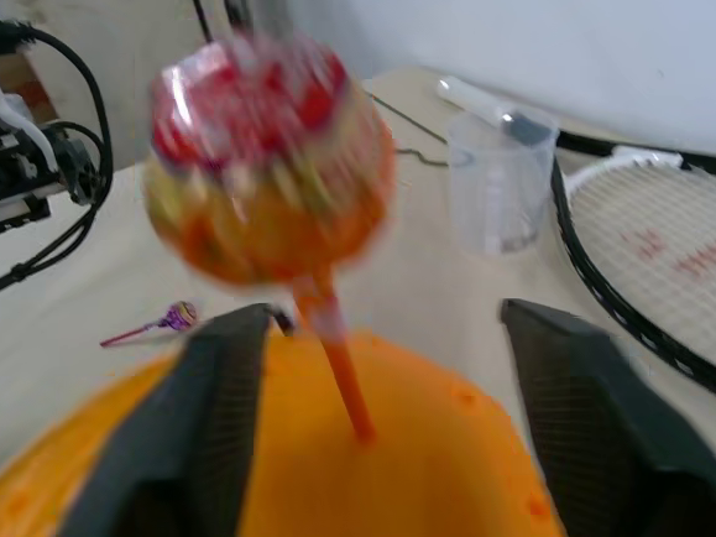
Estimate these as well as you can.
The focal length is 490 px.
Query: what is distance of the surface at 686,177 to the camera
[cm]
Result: 45.1
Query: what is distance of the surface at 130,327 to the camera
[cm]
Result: 44.4
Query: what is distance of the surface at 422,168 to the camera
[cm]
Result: 55.6
